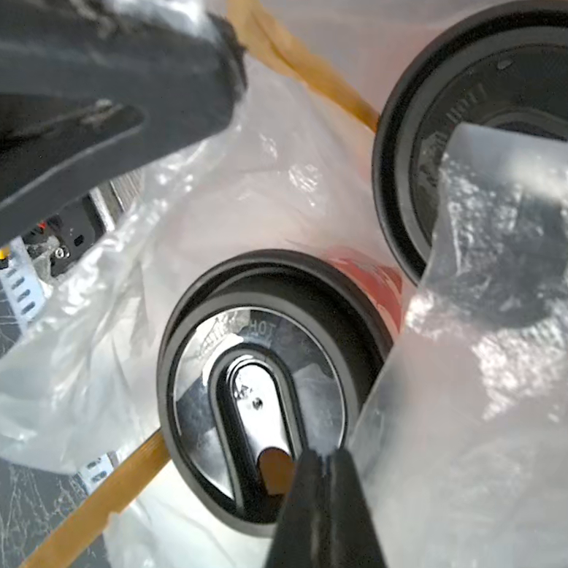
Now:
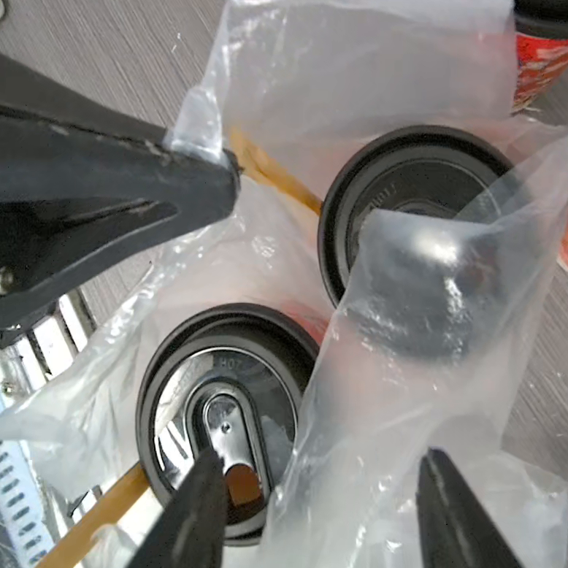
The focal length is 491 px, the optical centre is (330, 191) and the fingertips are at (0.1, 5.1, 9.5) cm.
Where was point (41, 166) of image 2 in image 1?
out of view
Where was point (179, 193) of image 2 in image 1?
[137, 87]
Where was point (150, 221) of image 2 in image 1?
[109, 135]
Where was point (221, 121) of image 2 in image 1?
out of view
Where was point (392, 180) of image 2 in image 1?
[482, 79]
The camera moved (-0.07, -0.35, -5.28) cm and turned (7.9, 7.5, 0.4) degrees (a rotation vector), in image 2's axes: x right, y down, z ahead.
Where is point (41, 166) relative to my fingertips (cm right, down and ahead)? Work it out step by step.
Same point in image 1: out of view, so can't triangulate
Depth by eye: about 10.9 cm
Right of the camera = (x - centre x) * depth / focal length = (41 - 330) * 10.9 / 491 = -6.4 cm
Down from the camera = (y - centre y) * depth / focal length = (166 - 191) * 10.9 / 491 = -0.6 cm
From the fingertips = (right, down, depth) - fingertips = (-6.4, -0.6, 10.9) - (0.1, 5.1, 9.5) = (-6.5, -5.7, 1.4) cm
Between the fingers? no
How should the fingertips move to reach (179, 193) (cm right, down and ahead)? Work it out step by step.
Same point in image 1: (137, 87)
Lens distortion: small
Corrected for the turn = (137, 87) rotated by (-7.9, -7.5, -0.4) degrees = (63, 154)
Disparity in x = 63 - 179 = -116 px
Pixels from centre = 63 - 330 = -267 px
Depth = (focal length * move right - pixels from centre * move ahead) / disparity = (491 * (-0.07) - (-267) * (-5.28)) / (-116) = (-34.37 - 1409.76) / (-116) = -1444.13 / (-116) = 12.4 cm
Right of the camera = (x - centre x) * depth / focal length = (179 - 330) * 12.4 / 491 = -3.8 cm
Down from the camera = (y - centre y) * depth / focal length = (193 - 191) * 12.4 / 491 = 0.1 cm
From the fingertips = (right, down, depth) - fingertips = (-3.8, 0.1, 12.4) - (0.1, 5.1, 9.5) = (-3.9, -5.0, 2.9) cm
Between the fingers? no
